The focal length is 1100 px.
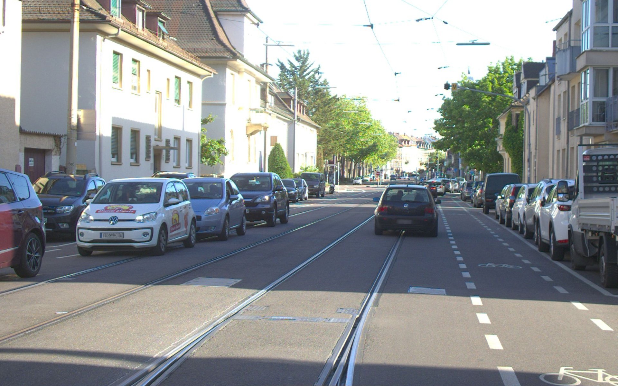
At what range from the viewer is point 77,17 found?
39.5 m

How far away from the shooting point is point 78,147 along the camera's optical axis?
132 feet

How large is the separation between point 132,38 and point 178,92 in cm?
829

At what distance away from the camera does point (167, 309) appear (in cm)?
1236

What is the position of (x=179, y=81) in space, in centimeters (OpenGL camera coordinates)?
(-593, 494, -5113)

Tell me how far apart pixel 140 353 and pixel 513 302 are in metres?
6.46

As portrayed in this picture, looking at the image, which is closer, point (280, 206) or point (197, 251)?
point (197, 251)

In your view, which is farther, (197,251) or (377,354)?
(197,251)

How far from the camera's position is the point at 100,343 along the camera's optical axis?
9.84 meters

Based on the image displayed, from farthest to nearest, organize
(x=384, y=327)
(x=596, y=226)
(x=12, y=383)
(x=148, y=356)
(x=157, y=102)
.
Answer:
1. (x=157, y=102)
2. (x=596, y=226)
3. (x=384, y=327)
4. (x=148, y=356)
5. (x=12, y=383)

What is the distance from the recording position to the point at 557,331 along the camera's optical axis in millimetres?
11652

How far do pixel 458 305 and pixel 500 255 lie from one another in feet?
32.5

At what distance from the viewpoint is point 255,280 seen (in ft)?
53.0

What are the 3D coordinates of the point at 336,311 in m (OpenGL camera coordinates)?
(0.34, -1.40, -12.65)

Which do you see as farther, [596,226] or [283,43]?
[283,43]

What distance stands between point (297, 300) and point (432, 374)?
5077 mm

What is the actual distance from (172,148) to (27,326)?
128 ft

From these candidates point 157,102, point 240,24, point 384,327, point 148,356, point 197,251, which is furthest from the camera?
point 240,24

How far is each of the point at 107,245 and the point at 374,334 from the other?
10288 millimetres

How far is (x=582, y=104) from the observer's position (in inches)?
1949

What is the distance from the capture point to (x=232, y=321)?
38.8 feet

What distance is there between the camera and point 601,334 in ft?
38.0

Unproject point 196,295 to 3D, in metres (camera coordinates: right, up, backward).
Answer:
(-1.39, -1.34, -13.96)
